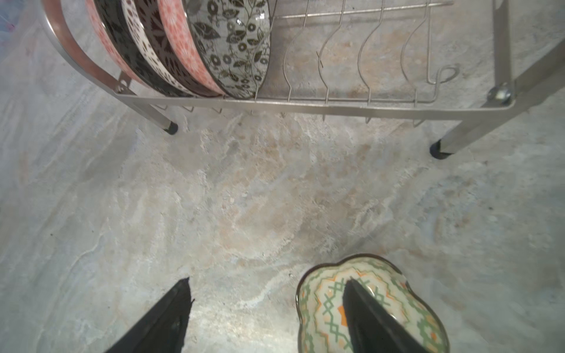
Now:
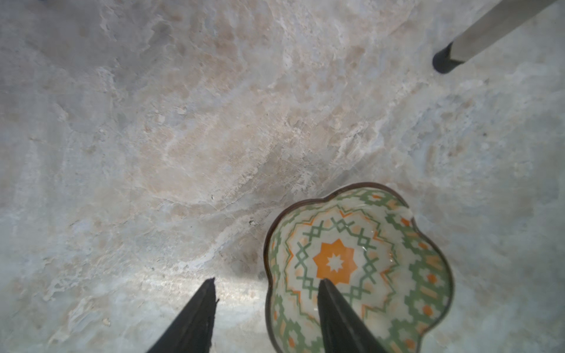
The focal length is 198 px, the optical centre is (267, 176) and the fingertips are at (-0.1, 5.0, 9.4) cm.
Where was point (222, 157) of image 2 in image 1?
[269, 226]
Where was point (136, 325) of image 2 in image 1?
[212, 345]
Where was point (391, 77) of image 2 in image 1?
[394, 164]
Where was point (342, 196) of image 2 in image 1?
[352, 261]
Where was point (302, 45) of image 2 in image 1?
[323, 147]
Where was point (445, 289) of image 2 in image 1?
[442, 346]
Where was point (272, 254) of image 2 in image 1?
[303, 301]
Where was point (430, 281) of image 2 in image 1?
[432, 337]
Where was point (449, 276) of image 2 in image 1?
[444, 335]
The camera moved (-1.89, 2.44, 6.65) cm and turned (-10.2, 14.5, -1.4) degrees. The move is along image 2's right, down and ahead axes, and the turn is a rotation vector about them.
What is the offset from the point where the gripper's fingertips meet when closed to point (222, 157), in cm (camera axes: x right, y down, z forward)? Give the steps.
Same point in image 1: (269, 226)
Lens distortion: small, but non-square pixels can throw off triangulation
Depth by eye ≈ 14.5 cm
Right of the camera = (x - centre x) * depth / focal length = (222 - 267) * 14.5 / 198 = -3.3 cm
Down from the camera = (y - centre y) * depth / focal length = (157 - 176) * 14.5 / 198 = -1.4 cm
Offset = (right, down, depth) - fingertips = (-3.3, -1.4, 14.5) - (-0.1, 5.0, 9.4) = (-3.2, -6.4, 5.1) cm
Between the fingers? no
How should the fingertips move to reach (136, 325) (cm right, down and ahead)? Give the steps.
Same point in image 1: (212, 345)
Lens distortion: small
With the camera's turn undone = (212, 345) rotated by (10.2, -14.5, 1.4) degrees = (160, 303)
Parallax in x = 160 - 136 = 24 px
Pixels from centre = 160 - 267 = -107 px
Depth = (focal length * move right - pixels from centre * move ahead) / parallax = (198 * (-1.89) - (-107) * 6.65) / 24 = (-374.22 - (-711.55)) / 24 = 337.33 / 24 = 14.1 cm
Right of the camera ≈ -9.3 cm
Down from the camera ≈ 10.0 cm
Offset = (right, down, depth) - fingertips = (-9.3, 10.0, 14.1) - (-0.1, 5.0, 9.4) = (-9.2, 5.0, 4.7) cm
Between the fingers? no
